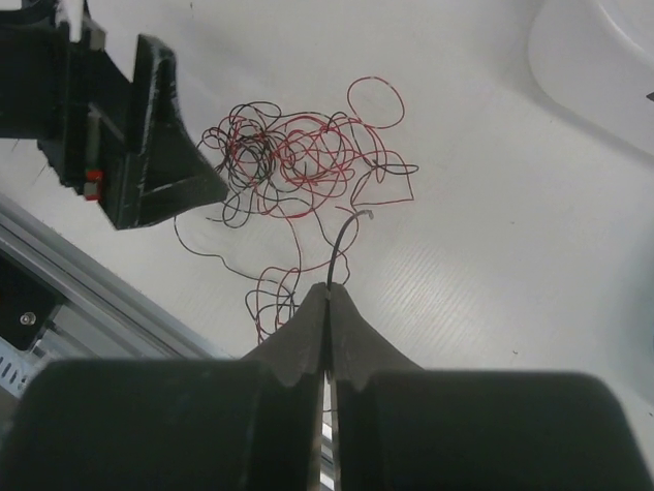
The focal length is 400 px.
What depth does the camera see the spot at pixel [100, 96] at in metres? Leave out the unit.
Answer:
0.213
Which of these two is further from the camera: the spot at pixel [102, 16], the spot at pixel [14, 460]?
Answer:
spot at pixel [102, 16]
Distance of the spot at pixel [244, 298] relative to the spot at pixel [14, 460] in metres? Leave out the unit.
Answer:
0.383
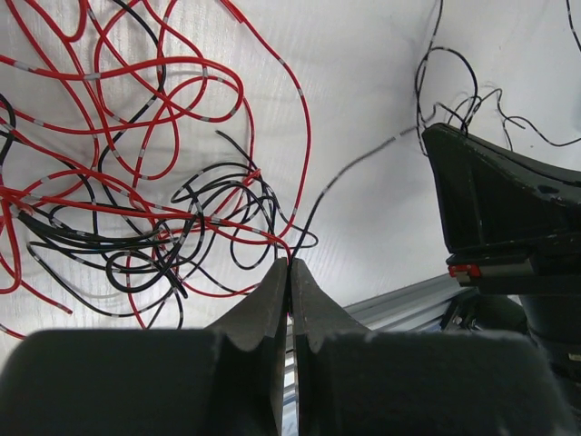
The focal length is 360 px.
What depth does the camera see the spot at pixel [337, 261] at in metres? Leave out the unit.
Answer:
0.270
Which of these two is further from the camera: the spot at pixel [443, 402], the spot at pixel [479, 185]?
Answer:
spot at pixel [479, 185]
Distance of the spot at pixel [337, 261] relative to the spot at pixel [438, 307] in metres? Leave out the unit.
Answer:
0.271
